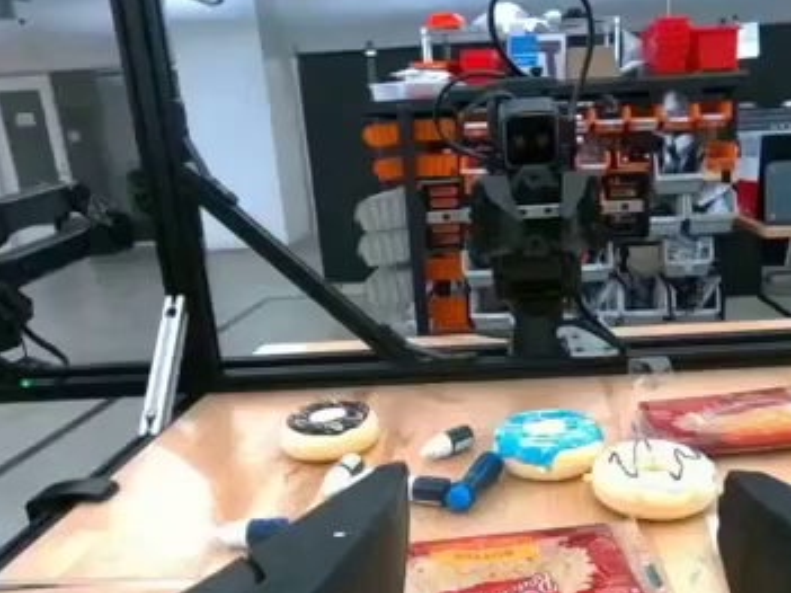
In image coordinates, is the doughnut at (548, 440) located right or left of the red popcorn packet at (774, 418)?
left
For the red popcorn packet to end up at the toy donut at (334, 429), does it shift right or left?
left
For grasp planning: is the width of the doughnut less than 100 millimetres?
yes
